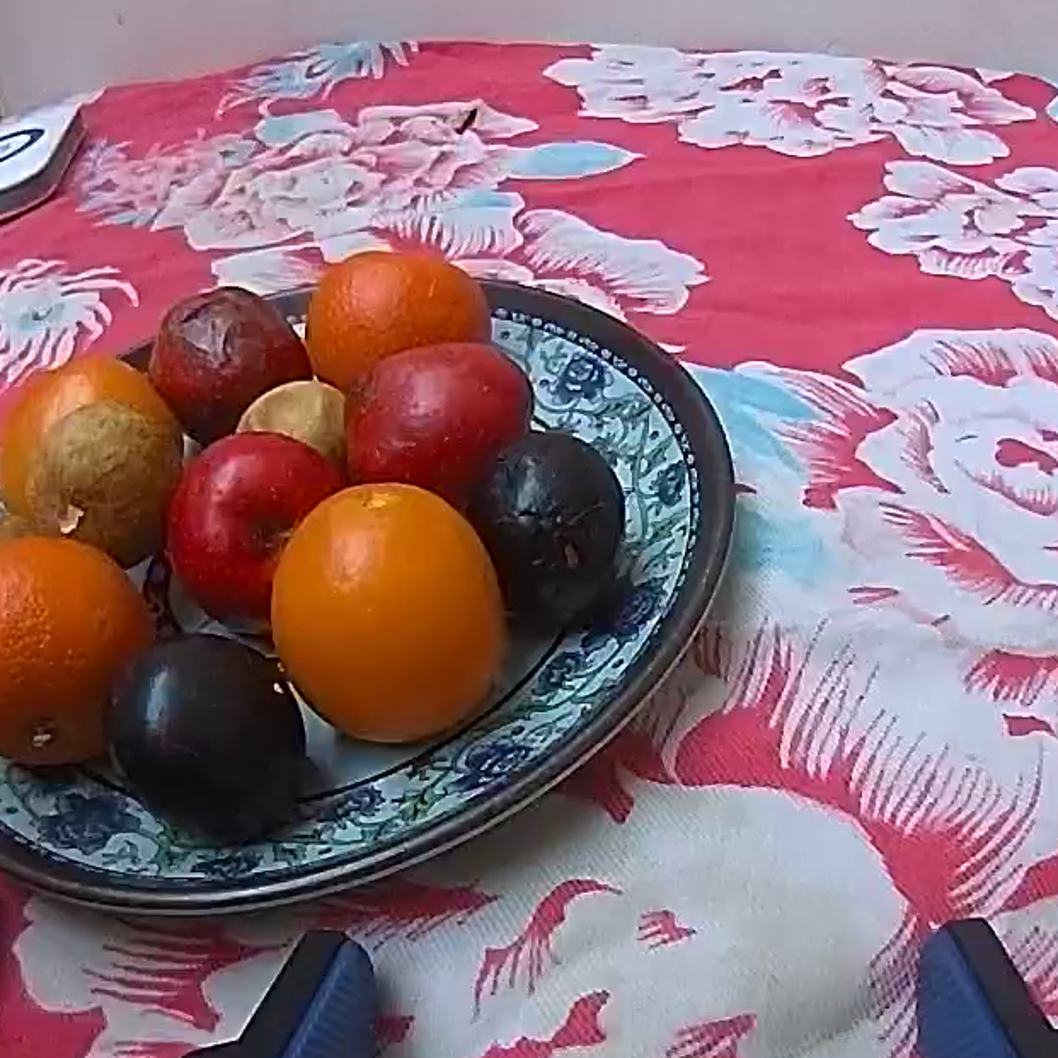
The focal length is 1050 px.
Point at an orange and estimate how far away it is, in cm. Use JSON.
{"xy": [387, 617], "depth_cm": 12.7}
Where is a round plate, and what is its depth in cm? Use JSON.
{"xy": [74, 833], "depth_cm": 13.1}
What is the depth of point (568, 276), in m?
0.24
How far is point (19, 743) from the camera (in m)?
0.13
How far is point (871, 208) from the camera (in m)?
0.27
